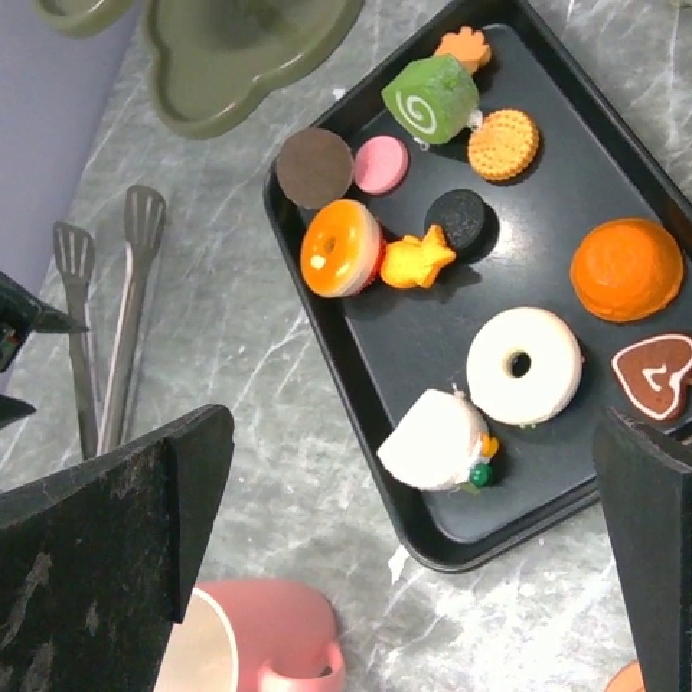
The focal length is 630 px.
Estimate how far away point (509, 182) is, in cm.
41.6
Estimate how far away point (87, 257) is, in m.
0.63
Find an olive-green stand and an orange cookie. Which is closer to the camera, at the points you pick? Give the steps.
Olive-green stand: at (234, 46), depth ≈ 57.2 cm
Orange cookie: at (502, 147), depth ≈ 41.0 cm
Depths: 41.0 < 57.2
Closer to the camera: orange cookie
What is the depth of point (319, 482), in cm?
44.0
